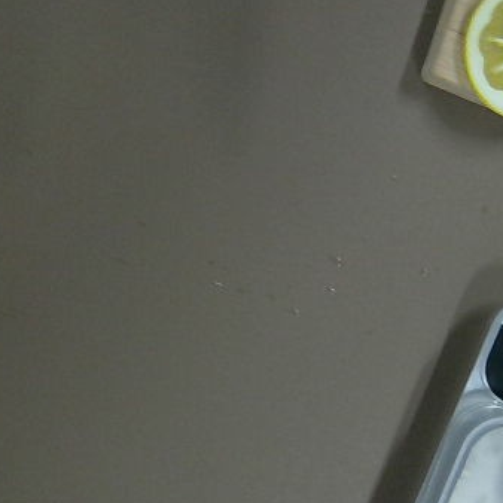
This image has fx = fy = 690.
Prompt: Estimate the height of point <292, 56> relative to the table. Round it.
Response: roughly 0 cm

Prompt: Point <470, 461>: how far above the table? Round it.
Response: roughly 4 cm

